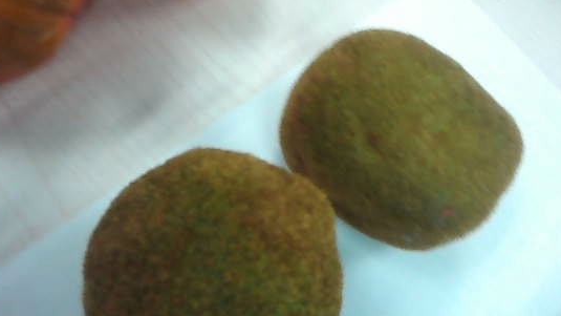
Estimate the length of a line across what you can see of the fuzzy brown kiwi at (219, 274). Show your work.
Actual size ≈ 4.9 cm
Endpoints: (83, 274), (341, 274)
Size in the image = 341 - 83 = 258 px
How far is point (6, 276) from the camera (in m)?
0.139
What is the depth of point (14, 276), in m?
0.139
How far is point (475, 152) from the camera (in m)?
0.125
